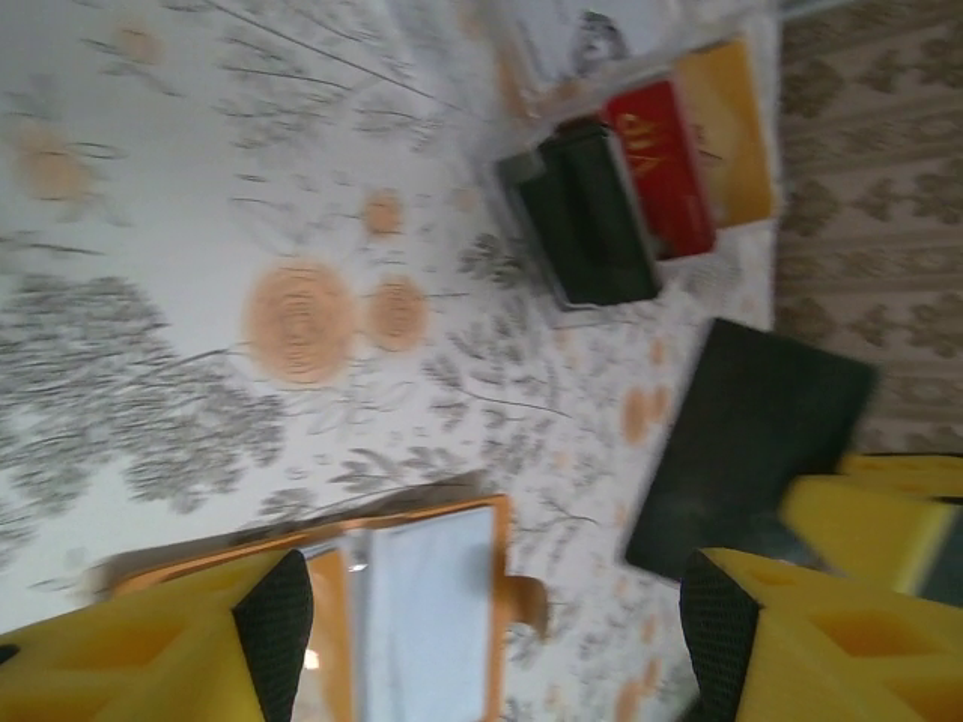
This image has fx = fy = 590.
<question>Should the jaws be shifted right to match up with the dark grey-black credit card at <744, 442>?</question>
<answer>yes</answer>
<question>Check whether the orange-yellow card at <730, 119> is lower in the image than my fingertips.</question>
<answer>no</answer>
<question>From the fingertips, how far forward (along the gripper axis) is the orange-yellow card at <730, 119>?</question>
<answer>207 mm</answer>
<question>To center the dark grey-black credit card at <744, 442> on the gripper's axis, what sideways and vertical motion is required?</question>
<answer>right by 77 mm and down by 29 mm</answer>
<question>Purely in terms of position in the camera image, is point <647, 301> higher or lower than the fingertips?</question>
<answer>higher</answer>
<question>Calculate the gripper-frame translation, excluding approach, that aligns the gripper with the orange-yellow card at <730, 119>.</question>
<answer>right by 104 mm and up by 56 mm</answer>
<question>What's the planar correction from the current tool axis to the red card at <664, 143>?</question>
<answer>right by 73 mm and up by 47 mm</answer>
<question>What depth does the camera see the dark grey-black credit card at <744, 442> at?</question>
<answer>179 mm</answer>
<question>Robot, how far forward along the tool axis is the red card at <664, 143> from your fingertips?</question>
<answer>196 mm</answer>
